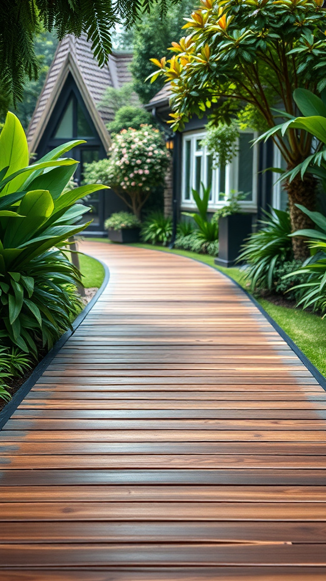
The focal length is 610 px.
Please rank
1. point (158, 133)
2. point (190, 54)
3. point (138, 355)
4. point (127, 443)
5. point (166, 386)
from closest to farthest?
point (127, 443)
point (166, 386)
point (138, 355)
point (190, 54)
point (158, 133)

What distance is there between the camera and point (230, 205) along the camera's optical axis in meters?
9.94

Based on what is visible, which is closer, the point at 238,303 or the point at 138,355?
the point at 138,355

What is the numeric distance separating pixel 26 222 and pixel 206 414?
6.17 ft

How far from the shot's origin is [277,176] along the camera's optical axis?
1045 cm

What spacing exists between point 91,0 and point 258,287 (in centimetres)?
475

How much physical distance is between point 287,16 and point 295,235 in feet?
6.99

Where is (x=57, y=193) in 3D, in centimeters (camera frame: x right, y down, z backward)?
(-79, -72, -453)

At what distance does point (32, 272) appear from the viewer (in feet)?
14.8

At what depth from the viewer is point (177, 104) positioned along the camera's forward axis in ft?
22.5

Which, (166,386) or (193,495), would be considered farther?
(166,386)

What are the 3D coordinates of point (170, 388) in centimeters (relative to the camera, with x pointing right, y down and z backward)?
(5, 61, -378)

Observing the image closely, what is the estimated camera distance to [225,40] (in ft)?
19.9

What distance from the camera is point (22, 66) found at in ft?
10.7

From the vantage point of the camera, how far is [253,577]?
1888 millimetres

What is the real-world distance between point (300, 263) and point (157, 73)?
2603 millimetres

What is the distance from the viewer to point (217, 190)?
474 inches

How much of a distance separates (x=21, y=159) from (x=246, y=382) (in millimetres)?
2293

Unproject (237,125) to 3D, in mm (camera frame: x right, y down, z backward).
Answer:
(1244, -2746, -10150)

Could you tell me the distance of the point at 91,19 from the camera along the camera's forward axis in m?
2.90

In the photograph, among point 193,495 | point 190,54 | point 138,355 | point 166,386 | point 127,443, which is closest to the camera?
point 193,495

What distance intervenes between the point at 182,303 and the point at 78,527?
455 cm

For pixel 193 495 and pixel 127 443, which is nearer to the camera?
pixel 193 495
